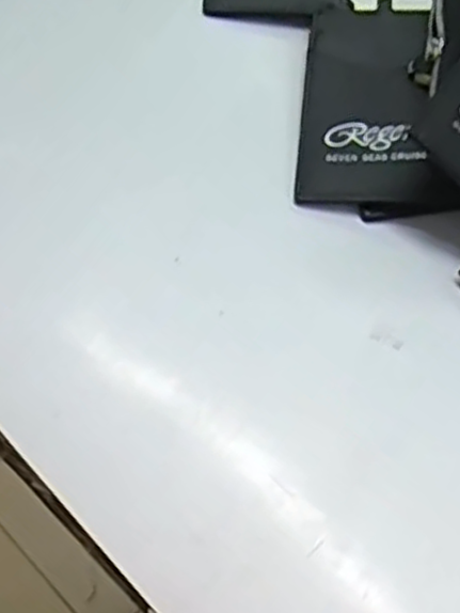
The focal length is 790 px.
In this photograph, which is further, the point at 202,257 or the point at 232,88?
the point at 232,88

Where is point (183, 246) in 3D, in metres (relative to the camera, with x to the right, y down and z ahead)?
(-0.019, -0.025, 0.326)

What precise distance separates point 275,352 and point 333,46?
15.7cm

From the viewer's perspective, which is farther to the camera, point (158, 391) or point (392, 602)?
point (158, 391)

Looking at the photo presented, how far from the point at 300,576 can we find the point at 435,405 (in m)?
0.079

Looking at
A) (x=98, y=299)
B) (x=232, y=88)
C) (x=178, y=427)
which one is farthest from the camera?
(x=232, y=88)

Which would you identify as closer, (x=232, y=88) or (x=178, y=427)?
(x=178, y=427)

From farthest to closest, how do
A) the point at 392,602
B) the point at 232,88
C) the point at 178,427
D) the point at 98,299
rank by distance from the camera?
the point at 232,88, the point at 98,299, the point at 178,427, the point at 392,602

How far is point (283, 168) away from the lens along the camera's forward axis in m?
0.345

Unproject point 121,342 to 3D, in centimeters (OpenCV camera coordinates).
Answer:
(-4.1, 1.3, 30.2)

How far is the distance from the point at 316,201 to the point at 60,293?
0.113m

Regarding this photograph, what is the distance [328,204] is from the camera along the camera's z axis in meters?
0.336

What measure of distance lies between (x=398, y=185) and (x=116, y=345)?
134 millimetres

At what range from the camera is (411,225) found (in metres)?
0.331

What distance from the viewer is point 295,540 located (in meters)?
0.263

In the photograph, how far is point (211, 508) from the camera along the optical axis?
10.54 inches

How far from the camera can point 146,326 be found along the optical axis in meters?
0.305

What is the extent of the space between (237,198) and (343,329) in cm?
7.7

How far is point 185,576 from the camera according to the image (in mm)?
259

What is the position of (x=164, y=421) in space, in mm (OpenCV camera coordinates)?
(-23, 41, 283)

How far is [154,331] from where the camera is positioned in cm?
30.4

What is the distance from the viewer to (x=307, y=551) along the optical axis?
0.858 ft

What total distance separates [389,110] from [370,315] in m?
0.099
